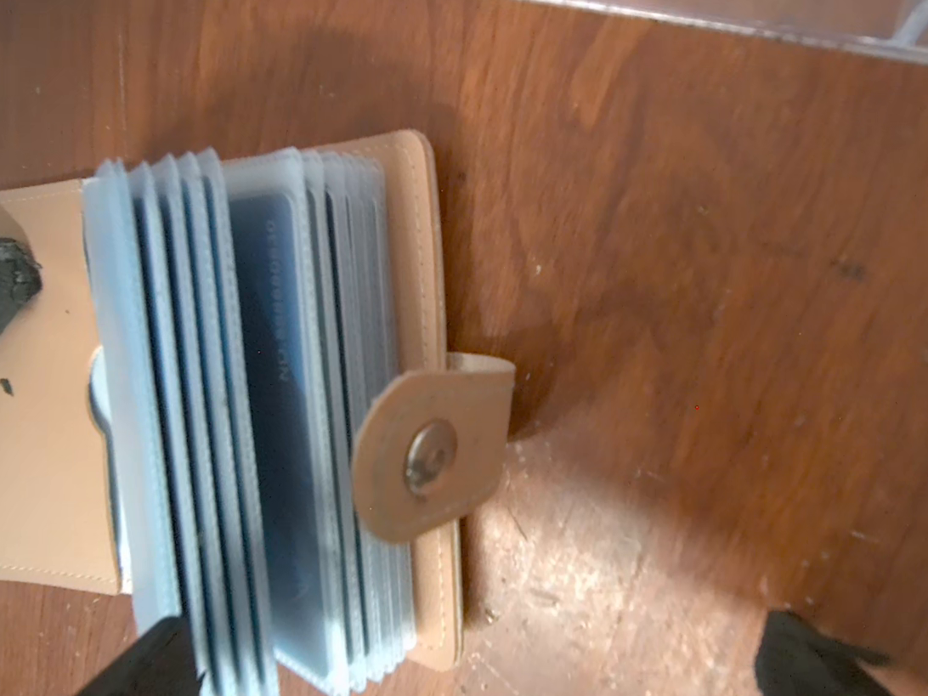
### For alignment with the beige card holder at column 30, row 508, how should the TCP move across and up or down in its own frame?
0.138 m left; 0.036 m down.

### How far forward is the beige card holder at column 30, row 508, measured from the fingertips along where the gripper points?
0.068 m.

